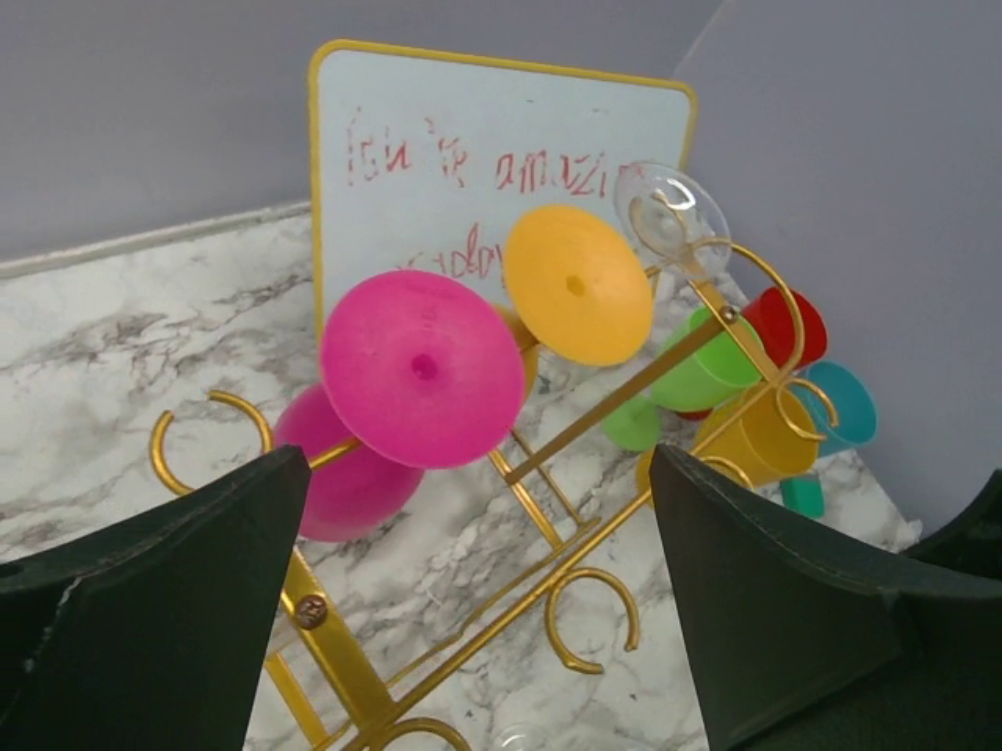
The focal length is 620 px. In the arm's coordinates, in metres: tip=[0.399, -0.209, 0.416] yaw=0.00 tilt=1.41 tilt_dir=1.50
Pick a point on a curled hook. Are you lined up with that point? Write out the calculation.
Curled hook: pixel (569, 657)
Going straight down, the gripper lands at: (313, 648)
Error right in the picture ~ 0.056 m
Error up in the picture ~ -0.036 m
Picture right, in the arm's axes = (cos(yaw), sin(yaw)) = (cos(0.00), sin(0.00)) = (1.000, 0.000)
Picture up, in the arm's axes = (-sin(yaw), cos(yaw)) = (0.000, 1.000)
Move = error right * picture right + error up * picture up = 0.056 * (1.000, 0.000) + (-0.036) * (0.000, 1.000) = (0.056, -0.036) m
Target = tip + move = (0.399, -0.209) + (0.056, -0.036) = (0.455, -0.245) m
Length of the move = sqrt(0.056**2 + (-0.036)**2) = 0.067 m
Lined up (within 0.02 m)? 0.067 >= 0.02, so no
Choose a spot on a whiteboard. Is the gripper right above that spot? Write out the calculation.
Whiteboard: pixel (436, 147)
Going straight down, the gripper lands at: (313, 648)
Error right in the picture ~ 0.022 m
Error up in the picture ~ 0.342 m
Picture right, in the arm's axes = (cos(yaw), sin(yaw)) = (cos(0.00), sin(0.00)) = (1.000, 0.000)
Picture up, in the arm's axes = (-sin(yaw), cos(yaw)) = (0.000, 1.000)
Move = error right * picture right + error up * picture up = 0.022 * (1.000, 0.000) + 0.342 * (0.000, 1.000) = (0.022, 0.342) m
Target = tip + move = (0.399, -0.209) + (0.022, 0.342) = (0.421, 0.133) m
Length of the move = sqrt(0.022**2 + 0.342**2) = 0.343 m
Lined up (within 0.02 m)? 0.343 >= 0.02, so no
